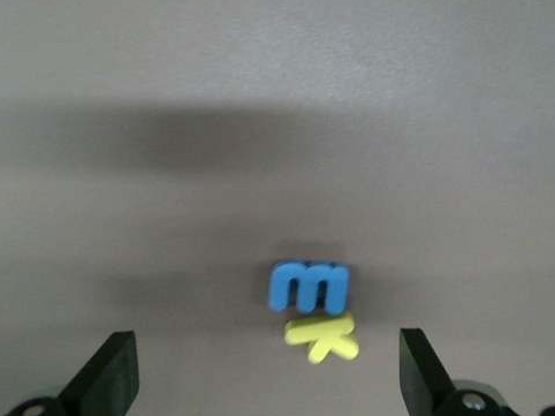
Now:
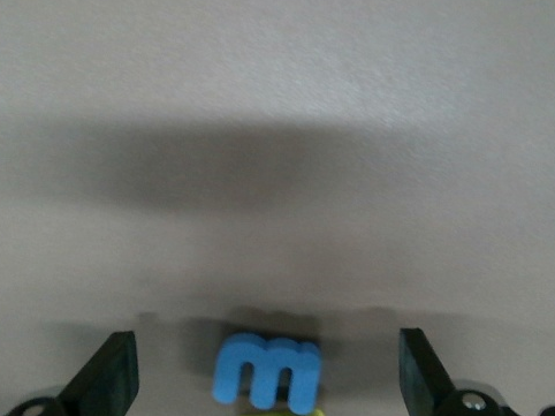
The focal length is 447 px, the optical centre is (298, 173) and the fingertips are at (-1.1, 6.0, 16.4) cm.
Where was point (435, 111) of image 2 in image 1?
[424, 83]
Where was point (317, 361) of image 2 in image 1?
[345, 274]
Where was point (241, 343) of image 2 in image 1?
[288, 265]
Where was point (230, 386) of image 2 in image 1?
[282, 296]
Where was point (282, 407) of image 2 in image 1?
[320, 311]
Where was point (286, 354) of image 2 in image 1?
[322, 270]
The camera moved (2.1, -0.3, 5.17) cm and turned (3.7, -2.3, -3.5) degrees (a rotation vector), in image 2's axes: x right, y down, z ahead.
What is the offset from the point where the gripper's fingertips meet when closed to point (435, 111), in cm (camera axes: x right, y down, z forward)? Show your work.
Match in image 1: (424, 83)
Lens distortion: small, but the point shifts too little to triangulate reliably
Estimated depth ~ 15.6 cm
Right of the camera = (x - centre x) * depth / focal length = (435 - 298) * 15.6 / 447 = 4.8 cm
Down from the camera = (y - centre y) * depth / focal length = (111 - 173) * 15.6 / 447 = -2.2 cm
From the fingertips = (right, down, depth) - fingertips = (4.8, -2.2, 15.6) - (-1.1, 6.0, 16.4) = (5.9, -8.2, -0.8) cm
If I closed now, would that point be between the fingertips? no
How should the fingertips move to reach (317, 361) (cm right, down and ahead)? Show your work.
Match in image 1: (345, 274)
Lens distortion: small
Corrected for the turn = (345, 274) rotated by (-3.7, 2.3, 3.5) degrees = (357, 309)
Disparity in y = 309 - 361 = -52 px
Pixels from centre = 309 - 173 = 136 px
Depth = (focal length * move down - pixels from centre * move ahead) / disparity = (447 * (-0.3) - 136 * 5.17) / (-52) = (-134.1 - 703.12) / (-52) = -837.22 / (-52) = 16.1 cm
Right of the camera = (x - centre x) * depth / focal length = (317 - 298) * 16.1 / 447 = 0.7 cm
Down from the camera = (y - centre y) * depth / focal length = (361 - 173) * 16.1 / 447 = 6.8 cm
From the fingertips = (right, down, depth) - fingertips = (0.7, 6.8, 16.1) - (-1.1, 6.0, 16.4) = (1.8, 0.8, -0.3) cm
If I closed now, would that point be between the fingertips? yes
